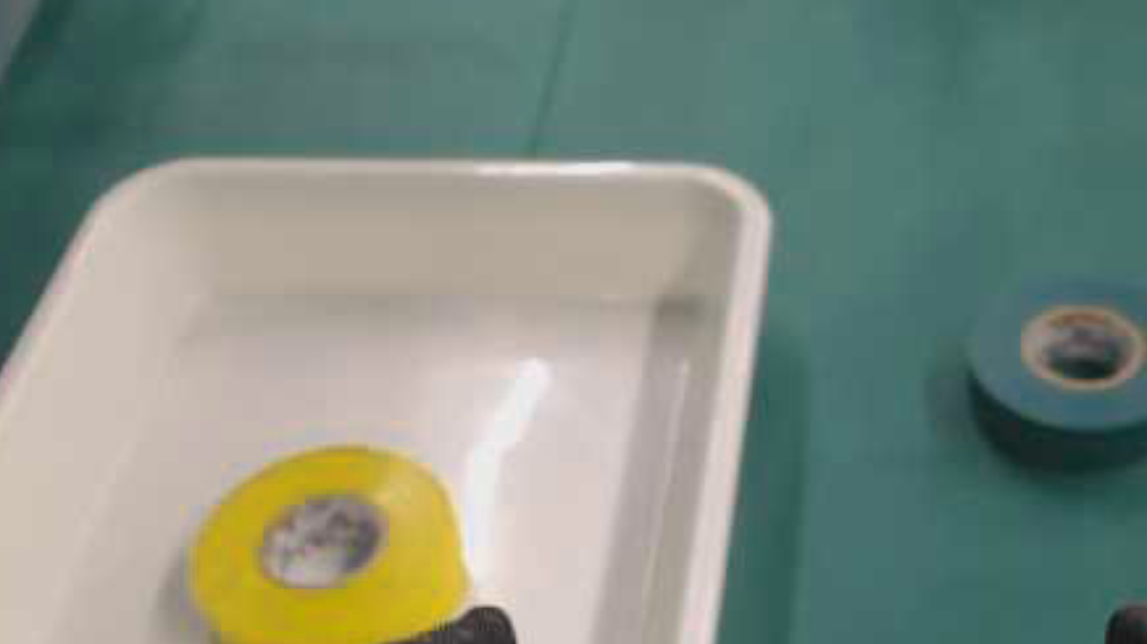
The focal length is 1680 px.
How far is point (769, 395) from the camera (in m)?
0.545
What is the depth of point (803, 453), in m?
0.528
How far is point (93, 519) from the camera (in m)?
0.521
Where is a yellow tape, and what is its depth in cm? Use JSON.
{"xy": [327, 561], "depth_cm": 48.0}
